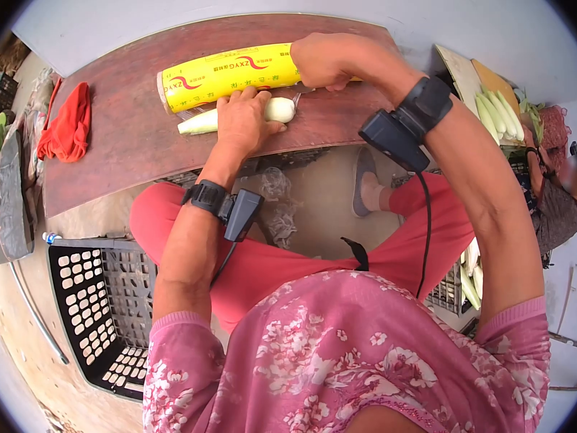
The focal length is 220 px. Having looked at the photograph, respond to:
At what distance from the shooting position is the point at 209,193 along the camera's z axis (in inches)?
10.30

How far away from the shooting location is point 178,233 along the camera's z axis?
247 mm

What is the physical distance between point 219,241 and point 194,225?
0.04 metres

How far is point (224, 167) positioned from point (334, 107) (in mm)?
271

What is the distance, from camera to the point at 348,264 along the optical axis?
38.7 cm

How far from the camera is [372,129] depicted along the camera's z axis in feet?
0.58

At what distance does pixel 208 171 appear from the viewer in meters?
0.28

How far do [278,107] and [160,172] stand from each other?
0.24 m

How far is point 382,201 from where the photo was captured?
60.3cm

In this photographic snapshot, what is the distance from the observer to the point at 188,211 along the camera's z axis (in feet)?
0.85

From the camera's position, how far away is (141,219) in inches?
10.27

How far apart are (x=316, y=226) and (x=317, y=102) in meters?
0.39

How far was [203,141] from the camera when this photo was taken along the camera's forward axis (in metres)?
0.36

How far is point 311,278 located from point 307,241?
0.36 m

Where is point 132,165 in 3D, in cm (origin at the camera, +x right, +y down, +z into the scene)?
(-29.2, -9.9, 33.3)

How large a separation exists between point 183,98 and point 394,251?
455 mm

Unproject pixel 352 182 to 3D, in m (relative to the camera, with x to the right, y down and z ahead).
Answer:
(0.211, -0.113, 0.708)

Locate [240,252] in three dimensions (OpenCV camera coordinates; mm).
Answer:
(-76, 56, 343)
